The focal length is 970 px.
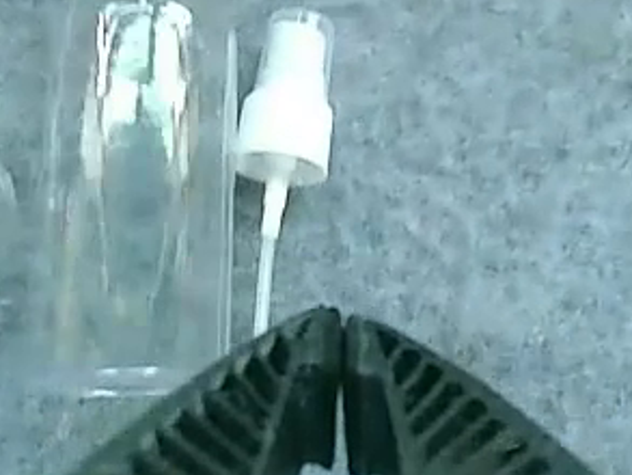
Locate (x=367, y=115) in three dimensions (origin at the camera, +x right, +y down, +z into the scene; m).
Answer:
(0.013, -0.032, 0.251)

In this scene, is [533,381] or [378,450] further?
[533,381]

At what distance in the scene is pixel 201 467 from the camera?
0.100m

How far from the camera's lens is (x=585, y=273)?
248mm

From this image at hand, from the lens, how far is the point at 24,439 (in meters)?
0.224

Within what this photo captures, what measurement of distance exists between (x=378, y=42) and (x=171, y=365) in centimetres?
9.9

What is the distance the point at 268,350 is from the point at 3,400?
12.5 centimetres

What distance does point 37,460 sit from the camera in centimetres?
22.3

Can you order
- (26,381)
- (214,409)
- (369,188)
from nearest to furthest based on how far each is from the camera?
1. (214,409)
2. (26,381)
3. (369,188)

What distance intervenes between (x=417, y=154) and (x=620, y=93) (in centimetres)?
6.3

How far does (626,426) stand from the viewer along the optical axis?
24.1 centimetres

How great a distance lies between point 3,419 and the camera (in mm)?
224

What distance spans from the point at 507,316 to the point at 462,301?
12 mm

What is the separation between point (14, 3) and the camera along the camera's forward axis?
24.5cm

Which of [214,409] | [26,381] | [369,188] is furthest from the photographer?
[369,188]

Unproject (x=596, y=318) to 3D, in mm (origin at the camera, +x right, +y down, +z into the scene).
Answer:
(72, 21, 245)

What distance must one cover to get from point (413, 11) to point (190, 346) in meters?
0.106

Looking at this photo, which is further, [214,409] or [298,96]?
[298,96]

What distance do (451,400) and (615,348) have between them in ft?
0.478

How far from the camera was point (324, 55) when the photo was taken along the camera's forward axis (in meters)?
0.247

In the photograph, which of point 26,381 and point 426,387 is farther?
point 26,381

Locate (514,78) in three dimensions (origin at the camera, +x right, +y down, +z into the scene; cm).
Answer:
(5.4, -4.3, 26.0)

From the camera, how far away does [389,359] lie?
11.7cm
